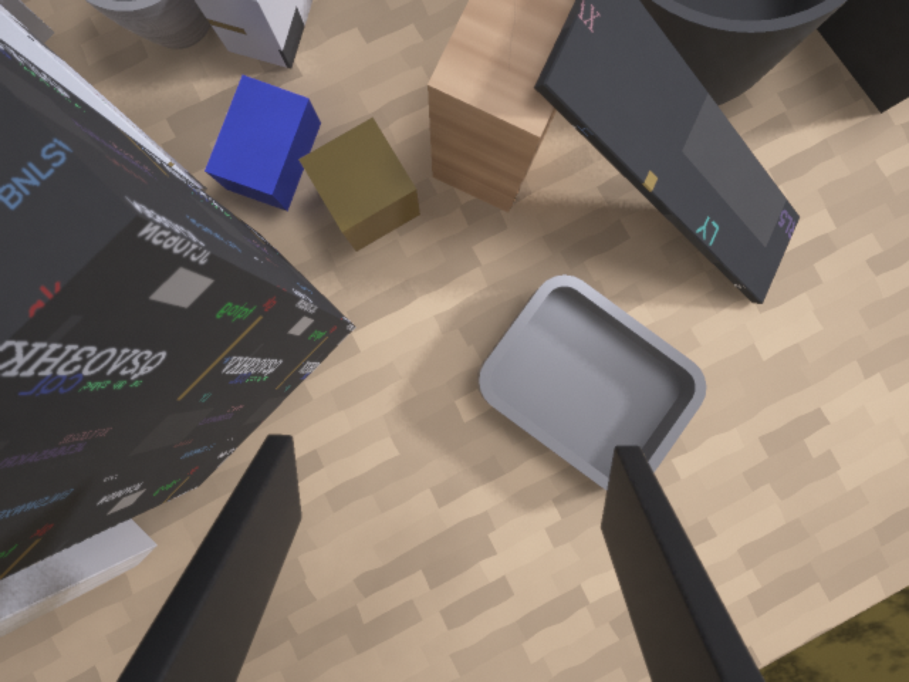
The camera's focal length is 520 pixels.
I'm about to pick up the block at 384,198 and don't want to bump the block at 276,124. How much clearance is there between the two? 9 mm
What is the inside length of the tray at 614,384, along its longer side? 67 mm
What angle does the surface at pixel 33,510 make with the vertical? 0 deg
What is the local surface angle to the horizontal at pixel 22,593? 80 deg
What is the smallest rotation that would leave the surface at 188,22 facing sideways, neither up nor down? 15 deg
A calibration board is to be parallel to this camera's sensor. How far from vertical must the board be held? 86 deg
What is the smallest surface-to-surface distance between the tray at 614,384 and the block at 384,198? 57 mm
